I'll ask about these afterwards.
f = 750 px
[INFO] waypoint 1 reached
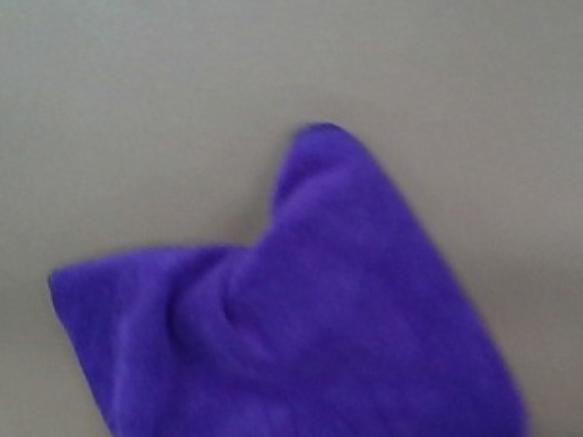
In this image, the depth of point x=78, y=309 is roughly 14.7 inches.
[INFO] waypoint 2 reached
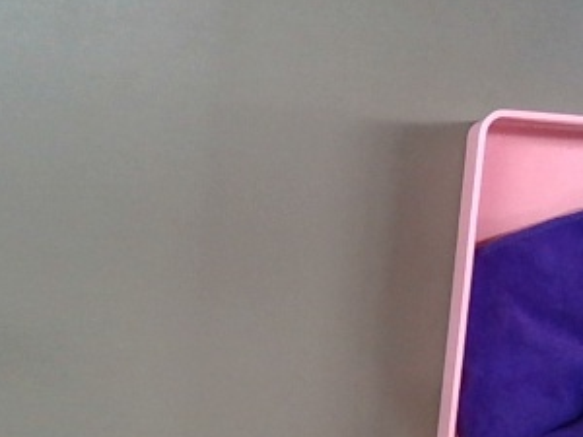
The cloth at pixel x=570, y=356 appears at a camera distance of 22.2 inches.
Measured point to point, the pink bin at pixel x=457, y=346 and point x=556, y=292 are 4.6 inches apart.
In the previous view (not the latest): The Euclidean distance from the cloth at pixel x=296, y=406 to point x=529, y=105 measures 7.1 inches.
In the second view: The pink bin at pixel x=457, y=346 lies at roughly 19.9 inches from the camera.
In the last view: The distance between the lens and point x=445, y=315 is 23.2 inches.
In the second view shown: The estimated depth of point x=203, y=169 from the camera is 22.9 inches.
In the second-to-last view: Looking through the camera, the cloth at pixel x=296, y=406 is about 14.5 inches away.
